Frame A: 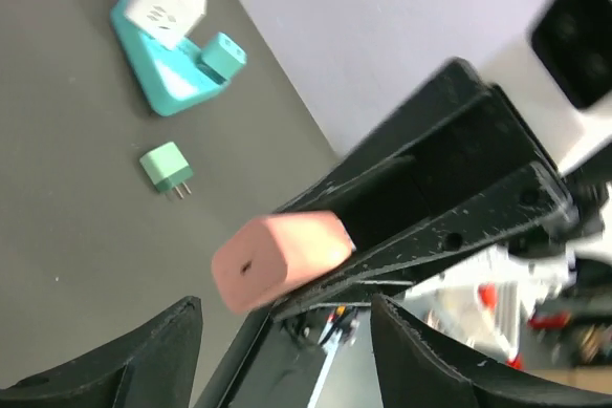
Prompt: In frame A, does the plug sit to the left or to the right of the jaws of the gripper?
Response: Left

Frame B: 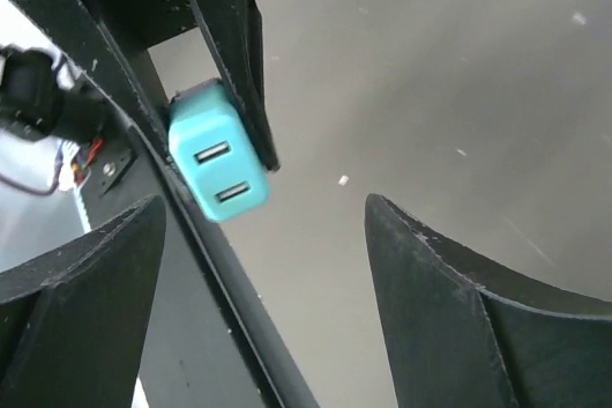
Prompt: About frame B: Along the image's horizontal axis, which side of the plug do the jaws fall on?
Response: Right

